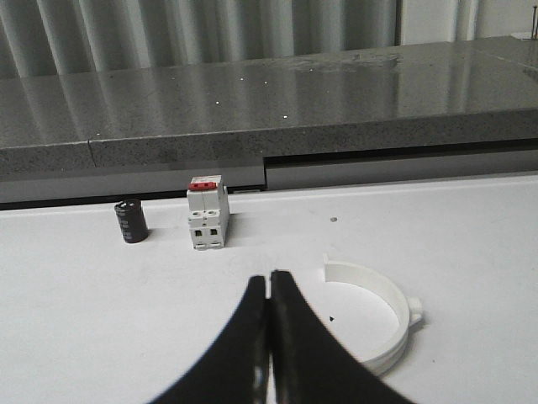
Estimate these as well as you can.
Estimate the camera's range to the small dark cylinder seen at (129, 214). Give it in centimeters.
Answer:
48.2 centimeters
